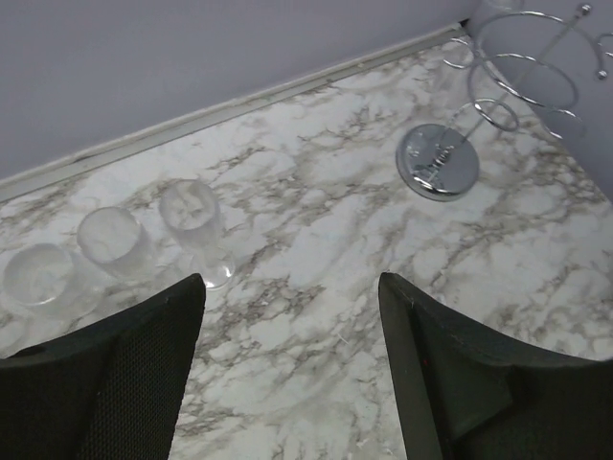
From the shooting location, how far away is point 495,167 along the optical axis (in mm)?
675

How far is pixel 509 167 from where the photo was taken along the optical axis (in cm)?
68.1

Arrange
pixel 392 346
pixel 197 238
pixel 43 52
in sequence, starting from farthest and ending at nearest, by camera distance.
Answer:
pixel 43 52, pixel 197 238, pixel 392 346

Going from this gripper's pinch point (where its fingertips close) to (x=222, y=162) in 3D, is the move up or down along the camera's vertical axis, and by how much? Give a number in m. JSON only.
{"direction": "up", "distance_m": 0.135}

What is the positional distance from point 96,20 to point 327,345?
0.49 metres

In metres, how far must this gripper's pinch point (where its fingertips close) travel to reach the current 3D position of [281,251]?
0.41

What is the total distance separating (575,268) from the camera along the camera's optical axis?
62.3cm

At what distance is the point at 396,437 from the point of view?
492mm

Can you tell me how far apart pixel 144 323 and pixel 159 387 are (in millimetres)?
22

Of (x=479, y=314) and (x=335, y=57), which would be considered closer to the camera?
(x=479, y=314)

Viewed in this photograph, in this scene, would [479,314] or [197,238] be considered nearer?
[197,238]

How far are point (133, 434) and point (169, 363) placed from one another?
0.079 ft

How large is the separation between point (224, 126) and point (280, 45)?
16.0 cm

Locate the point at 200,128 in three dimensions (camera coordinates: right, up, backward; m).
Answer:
(-0.182, 0.176, -0.622)

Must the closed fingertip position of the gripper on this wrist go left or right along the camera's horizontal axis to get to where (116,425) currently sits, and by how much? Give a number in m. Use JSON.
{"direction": "left", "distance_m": 0.034}

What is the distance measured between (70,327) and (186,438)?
20.8cm

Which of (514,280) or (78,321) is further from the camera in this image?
(514,280)

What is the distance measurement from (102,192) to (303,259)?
1.037 ft

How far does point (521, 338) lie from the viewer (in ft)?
1.85

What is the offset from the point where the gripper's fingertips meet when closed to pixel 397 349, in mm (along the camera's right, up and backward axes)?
(36, -18, 28)

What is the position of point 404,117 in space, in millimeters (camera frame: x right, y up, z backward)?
(174, 216, -688)

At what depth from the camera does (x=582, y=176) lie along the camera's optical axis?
27.43 inches

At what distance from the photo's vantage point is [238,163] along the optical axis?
23.86 inches

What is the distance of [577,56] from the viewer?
2.201 ft

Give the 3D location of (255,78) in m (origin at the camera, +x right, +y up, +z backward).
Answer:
(-0.094, 0.269, -0.643)

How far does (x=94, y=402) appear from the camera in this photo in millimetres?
71

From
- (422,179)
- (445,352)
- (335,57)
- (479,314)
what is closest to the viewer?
(445,352)
